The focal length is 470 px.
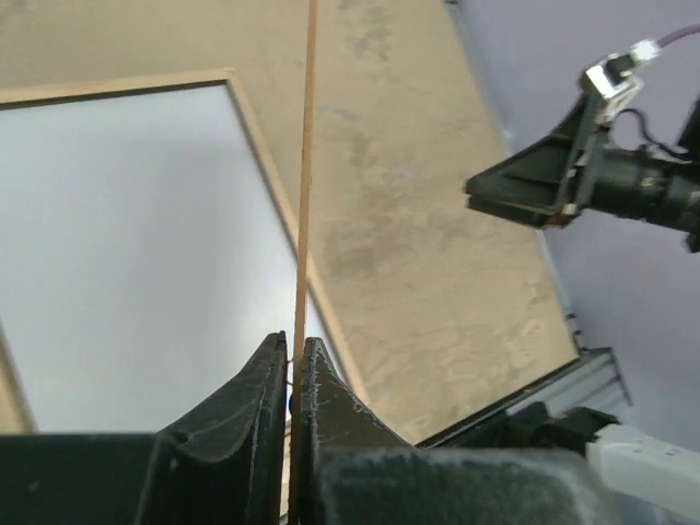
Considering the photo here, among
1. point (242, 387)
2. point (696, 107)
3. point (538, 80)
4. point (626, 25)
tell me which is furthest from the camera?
point (538, 80)

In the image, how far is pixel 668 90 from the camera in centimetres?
66.5

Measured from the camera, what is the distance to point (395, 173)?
0.681m

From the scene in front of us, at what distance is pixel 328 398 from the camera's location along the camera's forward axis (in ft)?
0.300

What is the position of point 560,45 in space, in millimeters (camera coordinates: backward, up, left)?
(-772, 349, -337)

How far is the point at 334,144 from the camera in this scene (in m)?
0.639

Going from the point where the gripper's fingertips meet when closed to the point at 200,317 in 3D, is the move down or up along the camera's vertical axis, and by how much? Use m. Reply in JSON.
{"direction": "down", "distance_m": 0.033}

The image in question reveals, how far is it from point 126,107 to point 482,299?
536mm

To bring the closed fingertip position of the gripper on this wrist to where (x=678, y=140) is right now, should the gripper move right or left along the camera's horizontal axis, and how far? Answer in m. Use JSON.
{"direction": "right", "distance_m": 0.293}

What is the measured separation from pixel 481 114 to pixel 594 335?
42.6 centimetres

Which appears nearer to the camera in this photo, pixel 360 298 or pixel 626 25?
pixel 360 298

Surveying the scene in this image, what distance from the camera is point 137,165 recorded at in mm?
497

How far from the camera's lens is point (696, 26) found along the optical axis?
2.008 feet

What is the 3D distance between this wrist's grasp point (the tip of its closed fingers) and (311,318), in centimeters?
41.2

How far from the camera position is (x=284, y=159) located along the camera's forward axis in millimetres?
595

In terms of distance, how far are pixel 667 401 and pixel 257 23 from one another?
83.3 cm

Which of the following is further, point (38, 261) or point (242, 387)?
point (38, 261)

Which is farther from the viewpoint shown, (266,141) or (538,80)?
(538,80)

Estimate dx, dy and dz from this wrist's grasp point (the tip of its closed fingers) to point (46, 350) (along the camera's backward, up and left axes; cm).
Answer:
(-26.5, -5.5, 26.2)

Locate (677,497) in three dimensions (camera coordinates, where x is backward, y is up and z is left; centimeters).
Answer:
(-44.5, -21.7, -30.2)

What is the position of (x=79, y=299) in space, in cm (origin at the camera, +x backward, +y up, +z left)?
(-43.6, -3.5, 26.1)

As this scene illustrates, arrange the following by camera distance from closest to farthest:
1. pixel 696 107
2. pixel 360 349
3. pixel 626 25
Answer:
pixel 696 107, pixel 360 349, pixel 626 25

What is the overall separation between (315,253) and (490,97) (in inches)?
18.85

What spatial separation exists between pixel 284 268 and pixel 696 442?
680 mm

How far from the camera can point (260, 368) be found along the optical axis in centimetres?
10.9

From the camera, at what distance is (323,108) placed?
0.647 metres

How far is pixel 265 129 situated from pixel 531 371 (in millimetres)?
519
